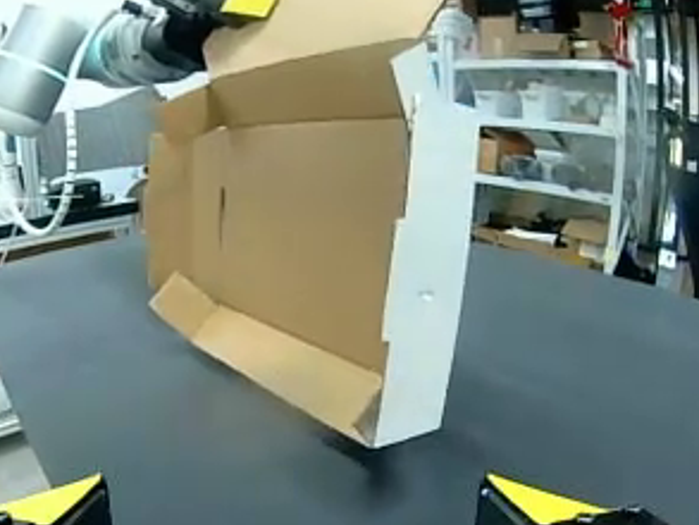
<question>Tell me how far it is between the box near (x=287, y=230) and the point at (x=635, y=258).
A) 310 in
B) 181 in
C) 530 in
D) 106 in</question>
<answer>D</answer>
<question>Which has the larger distance to the camera, the box near (x=287, y=230) or the point at (x=423, y=309)?
A) the box near (x=287, y=230)
B) the point at (x=423, y=309)</question>
<answer>A</answer>
<question>Compute the depth of the point at (x=268, y=476) in camera coordinates.
A) 14 in
B) 6 in
C) 4 in
D) 9 in</question>
<answer>D</answer>
<question>The point at (x=194, y=249) or the point at (x=514, y=94): which one is farther away from the camera?
A) the point at (x=514, y=94)
B) the point at (x=194, y=249)</question>
<answer>A</answer>
<question>Say how far the point at (x=666, y=122) is from the point at (x=423, y=309).
A) 121 in
B) 241 in
C) 61 in</question>
<answer>C</answer>
<question>Please report the distance between the lens and the point at (x=289, y=359).
A) 34 in
B) 7 in
C) 20 in
D) 12 in</question>
<answer>D</answer>
